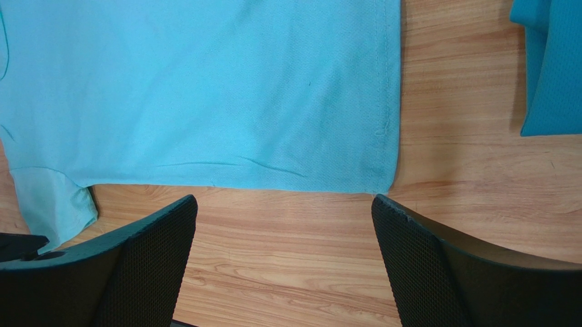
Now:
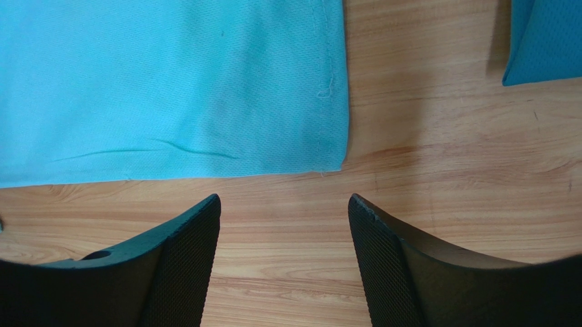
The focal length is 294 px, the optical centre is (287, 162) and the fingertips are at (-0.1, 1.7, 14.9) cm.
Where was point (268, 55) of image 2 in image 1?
[340, 101]
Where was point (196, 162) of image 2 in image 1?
[271, 176]
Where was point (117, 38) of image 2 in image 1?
[230, 81]
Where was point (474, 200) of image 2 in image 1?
[502, 232]
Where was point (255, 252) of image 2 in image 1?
[304, 262]
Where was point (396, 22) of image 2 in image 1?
[440, 86]
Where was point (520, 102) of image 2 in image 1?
[539, 153]
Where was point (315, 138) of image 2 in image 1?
[370, 166]
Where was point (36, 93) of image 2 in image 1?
[160, 115]
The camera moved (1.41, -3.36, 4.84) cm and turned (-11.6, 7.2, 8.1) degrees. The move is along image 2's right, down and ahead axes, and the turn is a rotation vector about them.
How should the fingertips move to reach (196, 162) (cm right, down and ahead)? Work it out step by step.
In image 1: (271, 176)
Lens distortion: small
Corrected for the turn = (271, 176) rotated by (11.6, -7.2, -8.1) degrees = (231, 121)
Parallax in y = 121 - 162 = -41 px
Pixels from centre = 121 - 162 = -41 px
Depth = (focal length * move down - pixels from centre * move ahead) / parallax = (294 * (-3.36) - (-41) * 4.84) / (-41) = (-987.84 - (-198.44)) / (-41) = -789.4 / (-41) = 19.3 cm
Right of the camera = (x - centre x) * depth / focal length = (196 - 287) * 19.3 / 294 = -6.0 cm
Down from the camera = (y - centre y) * depth / focal length = (162 - 162) * 19.3 / 294 = 0.0 cm
From the fingertips = (right, down, depth) - fingertips = (-6.0, 0.0, 19.3) - (-0.1, 1.7, 14.9) = (-5.9, -1.7, 4.4) cm
Between the fingers? no
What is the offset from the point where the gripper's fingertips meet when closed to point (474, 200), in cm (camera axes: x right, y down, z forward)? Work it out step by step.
In image 1: (502, 232)
Lens distortion: small
Corrected for the turn = (502, 232) rotated by (11.6, -7.2, -8.1) degrees = (450, 143)
Parallax in y = 143 - 200 = -57 px
Pixels from centre = 143 - 162 = -19 px
Depth = (focal length * move down - pixels from centre * move ahead) / parallax = (294 * (-3.36) - (-19) * 4.84) / (-57) = (-987.84 - (-91.96)) / (-57) = -895.88 / (-57) = 15.7 cm
Right of the camera = (x - centre x) * depth / focal length = (474 - 287) * 15.7 / 294 = 10.0 cm
Down from the camera = (y - centre y) * depth / focal length = (200 - 162) * 15.7 / 294 = 2.0 cm
From the fingertips = (right, down, depth) - fingertips = (10.0, 2.0, 15.7) - (-0.1, 1.7, 14.9) = (10.1, 0.3, 0.8) cm
Between the fingers? no
